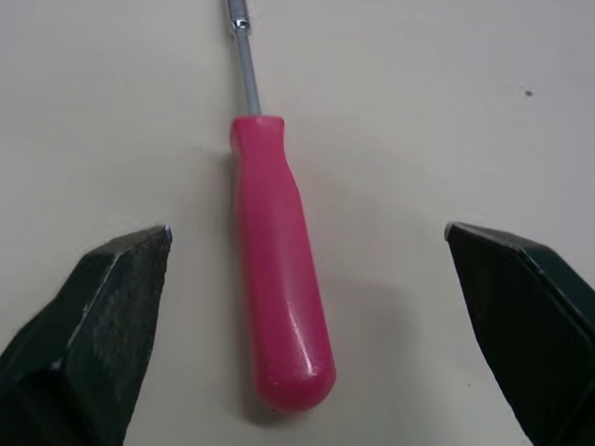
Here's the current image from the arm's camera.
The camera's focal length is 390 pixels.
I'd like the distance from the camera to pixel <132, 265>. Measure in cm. ~7.4cm
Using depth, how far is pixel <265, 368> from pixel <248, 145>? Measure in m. ~0.070m
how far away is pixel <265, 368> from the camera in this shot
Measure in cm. ~9.6cm
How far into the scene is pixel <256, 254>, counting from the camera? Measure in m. ~0.109m
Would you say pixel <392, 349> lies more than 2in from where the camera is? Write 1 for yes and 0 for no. 1
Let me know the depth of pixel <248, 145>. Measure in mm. ~128mm
